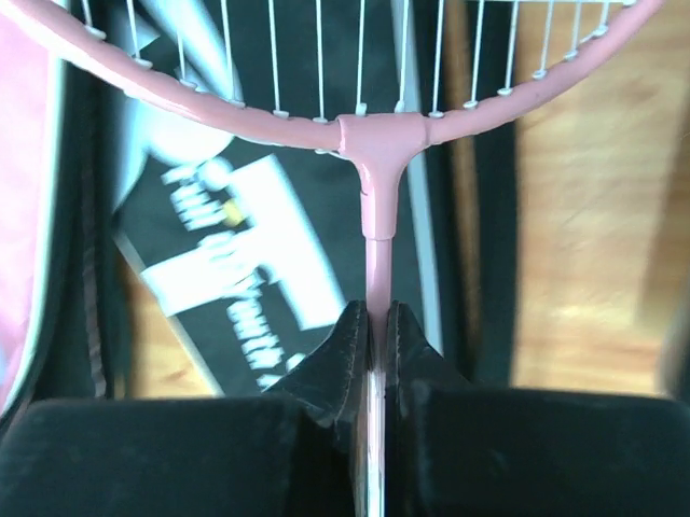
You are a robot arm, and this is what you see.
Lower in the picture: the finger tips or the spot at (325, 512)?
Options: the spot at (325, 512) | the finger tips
the spot at (325, 512)

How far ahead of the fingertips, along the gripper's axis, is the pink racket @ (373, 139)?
0.7 centimetres

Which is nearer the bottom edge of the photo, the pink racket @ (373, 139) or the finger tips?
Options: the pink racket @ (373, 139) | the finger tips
the finger tips

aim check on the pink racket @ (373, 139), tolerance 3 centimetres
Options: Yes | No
No

